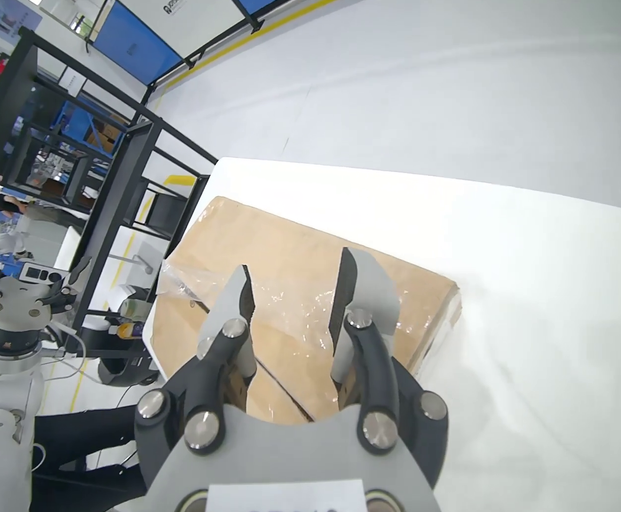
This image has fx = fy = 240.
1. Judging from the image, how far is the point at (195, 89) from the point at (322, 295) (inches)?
115.8
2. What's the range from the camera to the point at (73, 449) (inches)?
24.4
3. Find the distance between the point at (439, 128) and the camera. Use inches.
35.1
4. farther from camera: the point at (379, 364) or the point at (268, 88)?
point at (268, 88)
